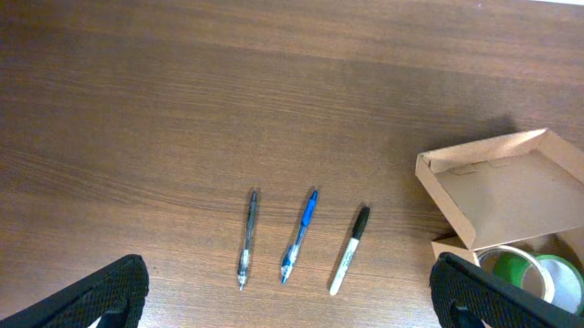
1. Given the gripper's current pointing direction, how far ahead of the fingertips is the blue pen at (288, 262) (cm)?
About 25.5 cm along the axis.
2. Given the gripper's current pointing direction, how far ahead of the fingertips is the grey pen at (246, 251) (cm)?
About 26.5 cm along the axis.
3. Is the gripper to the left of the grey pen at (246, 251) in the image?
No
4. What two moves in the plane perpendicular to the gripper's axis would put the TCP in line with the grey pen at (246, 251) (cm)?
The alignment correction needed for the grey pen at (246, 251) in the gripper frame is 6.8 cm to the left and 23.6 cm down.
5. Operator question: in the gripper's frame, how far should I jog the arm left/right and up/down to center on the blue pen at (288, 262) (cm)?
You'd move 0.6 cm to the left and 24.7 cm down.
